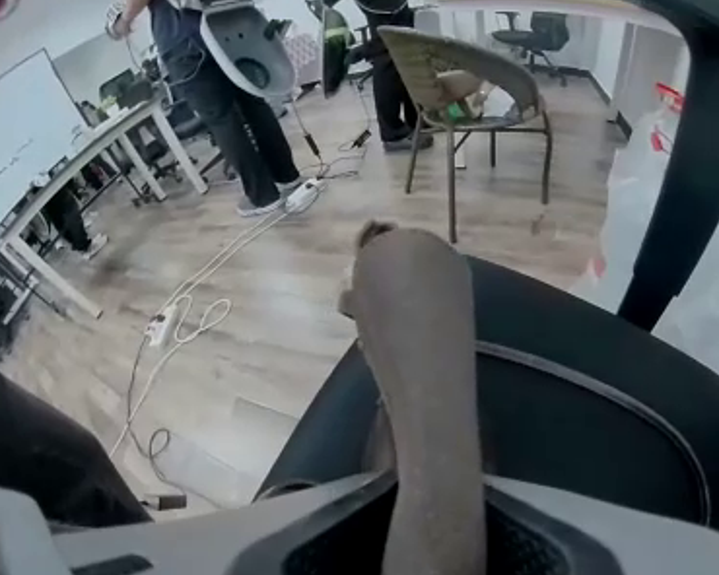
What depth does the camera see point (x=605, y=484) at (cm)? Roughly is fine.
approx. 15 centimetres
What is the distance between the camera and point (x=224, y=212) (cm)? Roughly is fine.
approx. 178 centimetres
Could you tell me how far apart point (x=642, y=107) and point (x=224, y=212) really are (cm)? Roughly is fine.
approx. 242 centimetres
